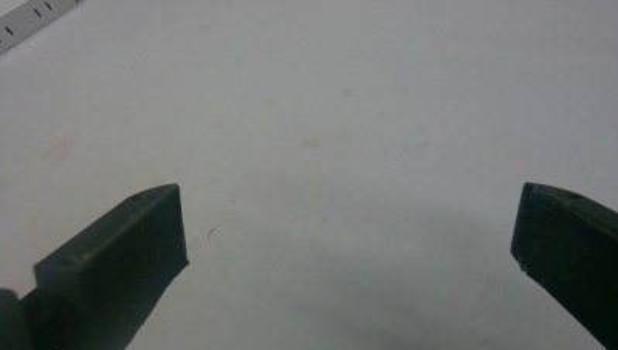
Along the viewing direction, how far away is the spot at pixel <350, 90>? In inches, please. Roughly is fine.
Approximately 8 in

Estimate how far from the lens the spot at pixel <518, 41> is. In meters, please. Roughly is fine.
Approximately 0.21 m

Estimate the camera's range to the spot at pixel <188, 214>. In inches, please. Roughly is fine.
Approximately 7 in

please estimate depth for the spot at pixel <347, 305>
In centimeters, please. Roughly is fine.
Approximately 13 cm

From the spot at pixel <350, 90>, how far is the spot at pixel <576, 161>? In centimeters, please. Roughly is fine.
Approximately 12 cm

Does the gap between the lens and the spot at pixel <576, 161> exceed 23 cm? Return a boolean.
False

